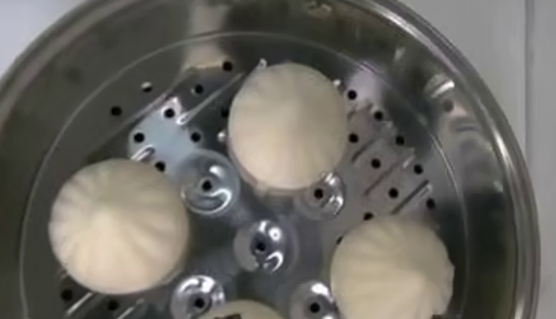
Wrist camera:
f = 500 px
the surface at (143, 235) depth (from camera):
11 in
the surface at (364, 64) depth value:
14 in
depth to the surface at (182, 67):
13 in
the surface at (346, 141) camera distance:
12 in
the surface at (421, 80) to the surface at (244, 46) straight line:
5 in
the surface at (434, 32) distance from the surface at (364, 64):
3 in
